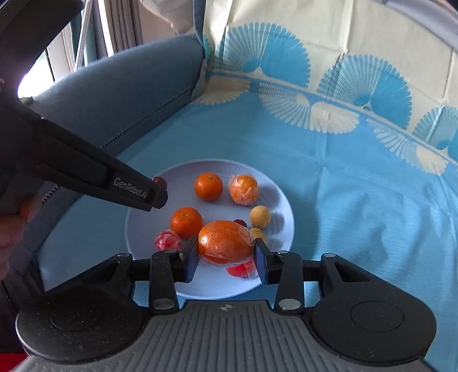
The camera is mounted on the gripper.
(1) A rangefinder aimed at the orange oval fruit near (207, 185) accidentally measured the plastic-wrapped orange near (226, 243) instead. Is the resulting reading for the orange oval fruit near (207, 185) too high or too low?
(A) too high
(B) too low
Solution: (B)
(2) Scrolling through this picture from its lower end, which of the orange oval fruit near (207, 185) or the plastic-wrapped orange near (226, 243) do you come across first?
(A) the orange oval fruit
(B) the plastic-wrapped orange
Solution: (B)
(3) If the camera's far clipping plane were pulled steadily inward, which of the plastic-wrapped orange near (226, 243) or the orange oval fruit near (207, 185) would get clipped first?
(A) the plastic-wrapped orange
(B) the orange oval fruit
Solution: (B)
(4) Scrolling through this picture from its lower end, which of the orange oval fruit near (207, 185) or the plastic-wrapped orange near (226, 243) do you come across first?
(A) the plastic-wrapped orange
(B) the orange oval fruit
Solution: (A)
